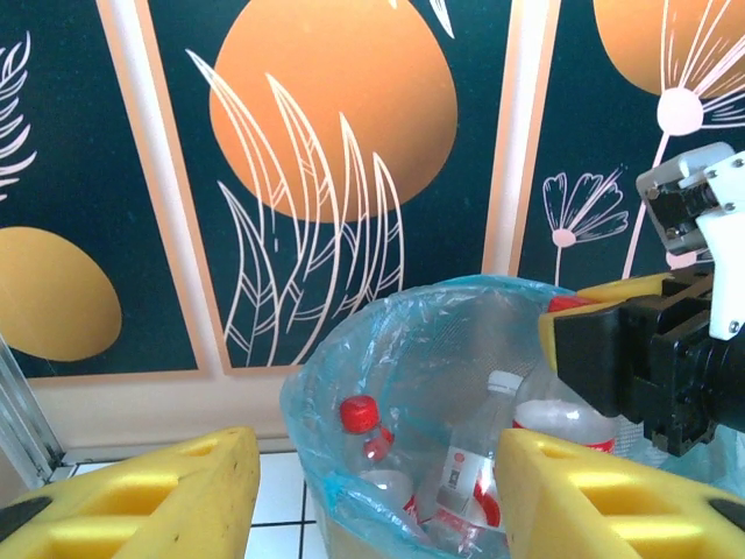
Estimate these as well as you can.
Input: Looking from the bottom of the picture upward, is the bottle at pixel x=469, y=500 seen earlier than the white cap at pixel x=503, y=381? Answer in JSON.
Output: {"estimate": "yes"}
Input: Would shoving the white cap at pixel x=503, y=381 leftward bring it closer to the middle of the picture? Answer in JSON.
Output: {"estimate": "yes"}
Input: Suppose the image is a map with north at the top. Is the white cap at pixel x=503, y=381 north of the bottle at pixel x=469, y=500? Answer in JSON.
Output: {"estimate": "yes"}
